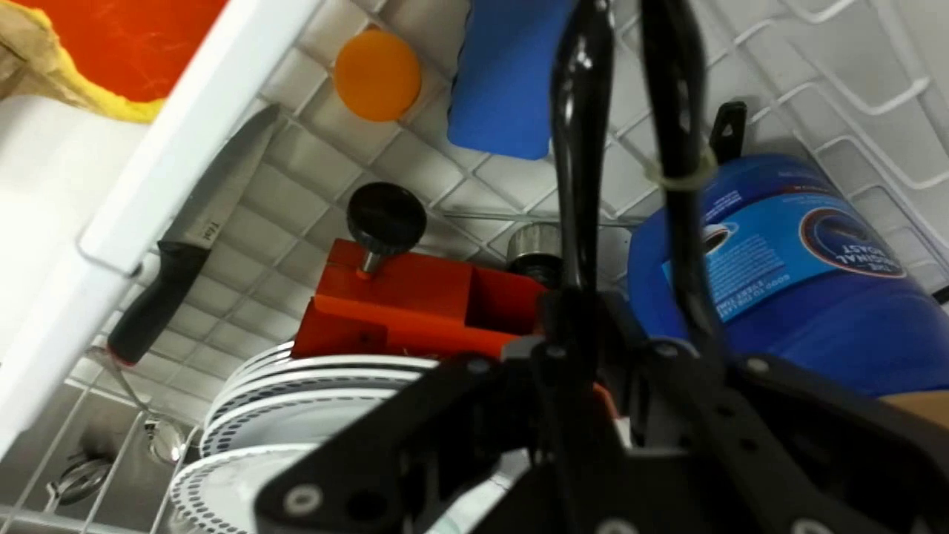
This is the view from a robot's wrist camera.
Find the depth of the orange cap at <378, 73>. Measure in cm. 25.2
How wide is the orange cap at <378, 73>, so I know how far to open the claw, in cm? 4.0
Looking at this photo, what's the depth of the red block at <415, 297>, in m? 0.289
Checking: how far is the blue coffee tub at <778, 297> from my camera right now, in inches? 8.7
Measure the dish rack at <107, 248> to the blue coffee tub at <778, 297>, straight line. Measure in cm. 24.2
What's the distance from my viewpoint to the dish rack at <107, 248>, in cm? 16.7
